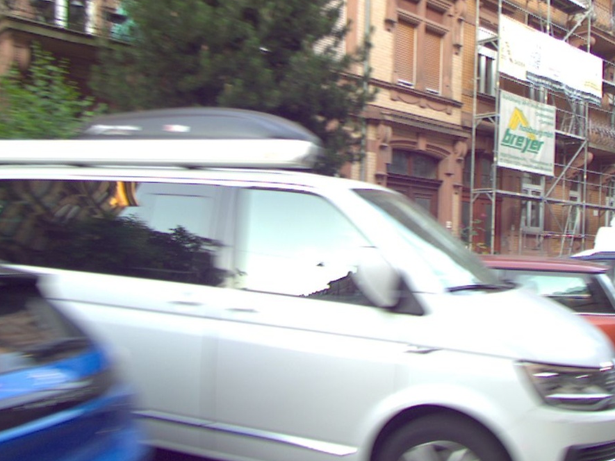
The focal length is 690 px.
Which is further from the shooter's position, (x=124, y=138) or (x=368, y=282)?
(x=124, y=138)

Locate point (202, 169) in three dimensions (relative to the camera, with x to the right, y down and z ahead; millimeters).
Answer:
(-630, -349, 4189)

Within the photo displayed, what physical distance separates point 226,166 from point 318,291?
1.10 metres

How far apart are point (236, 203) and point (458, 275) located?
1.31 meters

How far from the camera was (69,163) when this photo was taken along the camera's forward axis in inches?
182

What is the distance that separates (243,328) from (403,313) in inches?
36.1

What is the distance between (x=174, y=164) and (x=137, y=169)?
23 cm

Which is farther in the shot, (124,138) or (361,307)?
(124,138)

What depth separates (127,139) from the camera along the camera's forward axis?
4385 mm

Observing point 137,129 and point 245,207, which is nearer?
point 245,207

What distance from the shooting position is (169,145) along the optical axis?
13.9ft

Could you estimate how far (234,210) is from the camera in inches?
158

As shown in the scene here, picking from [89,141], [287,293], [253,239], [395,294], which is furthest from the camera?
[89,141]

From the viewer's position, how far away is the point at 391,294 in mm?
3447

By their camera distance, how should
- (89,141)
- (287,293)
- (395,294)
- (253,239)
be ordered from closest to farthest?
(395,294) < (287,293) < (253,239) < (89,141)

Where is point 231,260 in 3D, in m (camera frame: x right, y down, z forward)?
(-0.44, 0.17, 3.96)

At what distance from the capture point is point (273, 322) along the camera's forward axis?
12.5 feet

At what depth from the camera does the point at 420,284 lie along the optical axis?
11.5 ft

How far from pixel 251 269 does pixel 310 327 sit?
18.6 inches

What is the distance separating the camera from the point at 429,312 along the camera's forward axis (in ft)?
11.4

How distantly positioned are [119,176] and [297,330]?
1.54m

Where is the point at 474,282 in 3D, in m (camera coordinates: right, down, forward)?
(0.88, 0.27, 3.61)

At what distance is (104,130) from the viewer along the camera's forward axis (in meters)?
4.88
